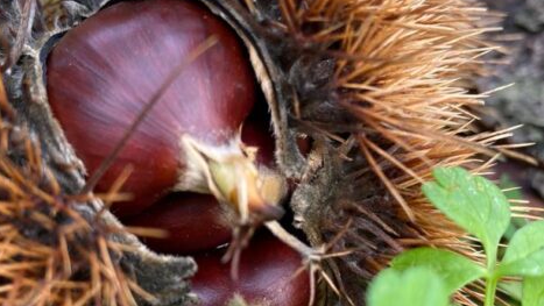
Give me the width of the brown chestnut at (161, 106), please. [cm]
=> 2.6 cm.
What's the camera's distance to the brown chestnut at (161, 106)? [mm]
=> 174 mm.
